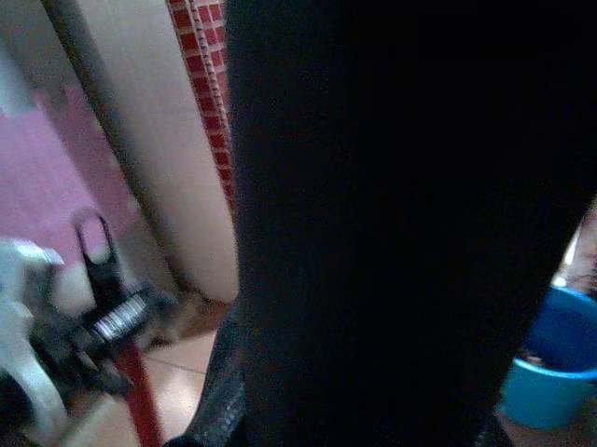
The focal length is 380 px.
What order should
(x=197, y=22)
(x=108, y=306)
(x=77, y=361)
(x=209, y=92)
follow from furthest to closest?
(x=209, y=92) → (x=197, y=22) → (x=108, y=306) → (x=77, y=361)

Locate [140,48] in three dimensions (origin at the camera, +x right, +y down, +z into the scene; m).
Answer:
(-0.375, -0.399, 0.896)

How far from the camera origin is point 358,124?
0.178 feet

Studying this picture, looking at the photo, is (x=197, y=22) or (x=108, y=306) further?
(x=197, y=22)

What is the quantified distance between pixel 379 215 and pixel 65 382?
257 mm

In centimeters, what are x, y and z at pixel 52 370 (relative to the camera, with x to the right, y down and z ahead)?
(-15.0, 9.3, 23.0)

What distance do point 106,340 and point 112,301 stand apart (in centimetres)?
3.8

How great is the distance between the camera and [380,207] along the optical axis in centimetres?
5.6

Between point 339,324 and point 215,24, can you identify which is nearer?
point 339,324

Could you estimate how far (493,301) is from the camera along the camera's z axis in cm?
6.0

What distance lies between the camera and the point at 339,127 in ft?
0.181

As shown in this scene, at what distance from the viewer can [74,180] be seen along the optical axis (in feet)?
2.924

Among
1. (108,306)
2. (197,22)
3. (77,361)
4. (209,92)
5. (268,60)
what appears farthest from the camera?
(209,92)

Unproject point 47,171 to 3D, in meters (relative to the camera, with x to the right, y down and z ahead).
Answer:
(-0.557, -0.101, 0.836)

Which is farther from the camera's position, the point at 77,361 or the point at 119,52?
the point at 119,52

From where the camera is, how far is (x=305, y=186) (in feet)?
0.189

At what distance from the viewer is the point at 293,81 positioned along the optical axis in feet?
0.182

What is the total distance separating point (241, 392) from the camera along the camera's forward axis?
7.4 cm

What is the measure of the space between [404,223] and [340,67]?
0.024 m

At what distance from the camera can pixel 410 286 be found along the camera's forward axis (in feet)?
0.190

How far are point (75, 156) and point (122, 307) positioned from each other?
2.500 ft
